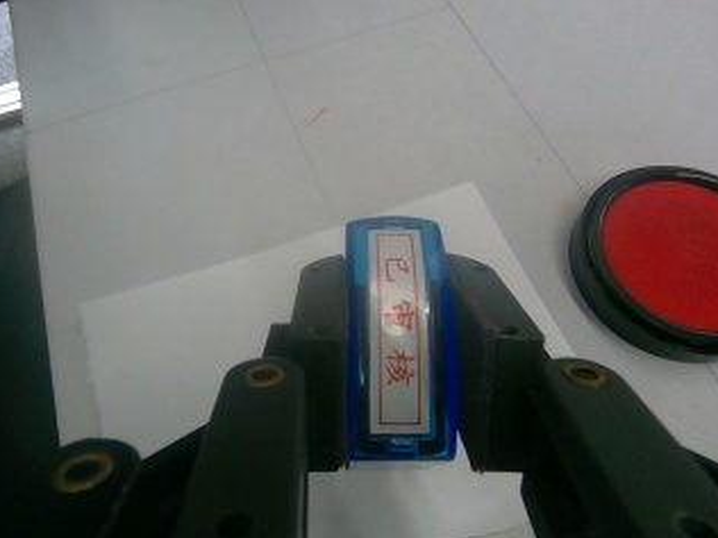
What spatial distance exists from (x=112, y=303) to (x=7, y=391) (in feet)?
0.163

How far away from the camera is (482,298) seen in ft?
0.284

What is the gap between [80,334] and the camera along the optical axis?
167 mm

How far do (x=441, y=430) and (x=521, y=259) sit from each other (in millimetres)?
104

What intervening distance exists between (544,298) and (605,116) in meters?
0.088

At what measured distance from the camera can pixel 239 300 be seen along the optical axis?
0.171m

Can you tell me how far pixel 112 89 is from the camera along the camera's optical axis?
214 mm

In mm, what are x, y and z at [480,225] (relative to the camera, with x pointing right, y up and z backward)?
(45, 16, -183)

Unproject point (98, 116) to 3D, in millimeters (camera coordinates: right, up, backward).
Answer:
(-111, 65, -208)

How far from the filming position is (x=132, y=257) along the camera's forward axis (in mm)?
179

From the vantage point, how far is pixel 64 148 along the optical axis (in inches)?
7.92

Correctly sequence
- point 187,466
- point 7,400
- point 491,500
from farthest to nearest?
point 7,400 > point 491,500 > point 187,466

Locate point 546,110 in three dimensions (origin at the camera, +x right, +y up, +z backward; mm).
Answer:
(78, 66, -206)

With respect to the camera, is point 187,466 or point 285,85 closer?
point 187,466

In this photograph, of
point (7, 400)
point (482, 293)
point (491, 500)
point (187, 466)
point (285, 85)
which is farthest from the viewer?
point (285, 85)

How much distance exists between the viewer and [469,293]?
0.088 meters

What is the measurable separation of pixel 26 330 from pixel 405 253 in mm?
168

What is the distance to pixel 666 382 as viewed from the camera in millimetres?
157

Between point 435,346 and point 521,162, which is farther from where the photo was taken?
point 521,162

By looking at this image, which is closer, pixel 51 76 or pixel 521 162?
pixel 521 162

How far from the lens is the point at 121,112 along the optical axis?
8.22 inches

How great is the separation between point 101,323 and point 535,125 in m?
0.182

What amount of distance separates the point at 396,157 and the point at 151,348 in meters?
0.115
